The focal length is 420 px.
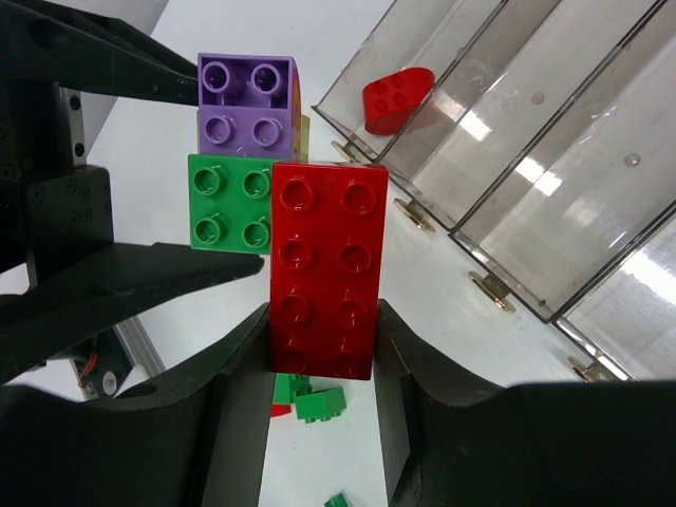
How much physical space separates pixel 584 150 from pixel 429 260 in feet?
0.443

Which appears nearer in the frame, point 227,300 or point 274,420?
point 274,420

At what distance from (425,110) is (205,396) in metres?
0.271

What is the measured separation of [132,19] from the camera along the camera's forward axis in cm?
63.7

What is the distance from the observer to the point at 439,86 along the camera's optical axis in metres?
0.287

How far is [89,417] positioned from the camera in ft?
0.140

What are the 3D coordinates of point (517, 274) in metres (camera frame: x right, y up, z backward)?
(0.129, -0.013, -0.304)

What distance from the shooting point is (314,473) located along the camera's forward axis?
14.82 inches

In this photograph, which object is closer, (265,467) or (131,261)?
(131,261)

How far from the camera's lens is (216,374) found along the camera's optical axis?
0.273 feet

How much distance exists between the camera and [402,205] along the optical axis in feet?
1.039

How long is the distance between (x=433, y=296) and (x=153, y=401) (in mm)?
291

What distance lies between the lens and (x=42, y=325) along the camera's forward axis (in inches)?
5.70

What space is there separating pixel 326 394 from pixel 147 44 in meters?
0.279

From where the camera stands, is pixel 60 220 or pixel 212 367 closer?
pixel 212 367

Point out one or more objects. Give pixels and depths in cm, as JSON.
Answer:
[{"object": "green brick", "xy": [227, 202], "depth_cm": 13.6}, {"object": "long red brick", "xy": [322, 265], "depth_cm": 12.0}]

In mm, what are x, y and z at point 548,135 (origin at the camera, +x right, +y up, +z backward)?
(127, 74, -253)

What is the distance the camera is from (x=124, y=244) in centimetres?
20.5
